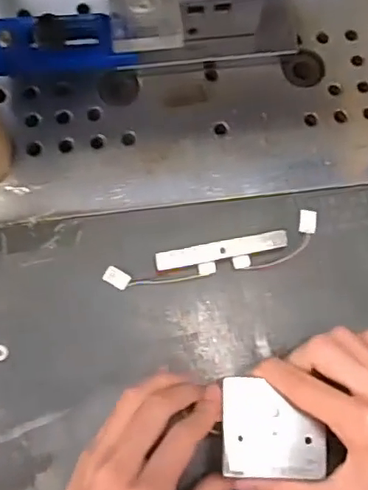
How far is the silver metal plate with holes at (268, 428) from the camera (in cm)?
35.7
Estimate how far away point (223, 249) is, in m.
0.414
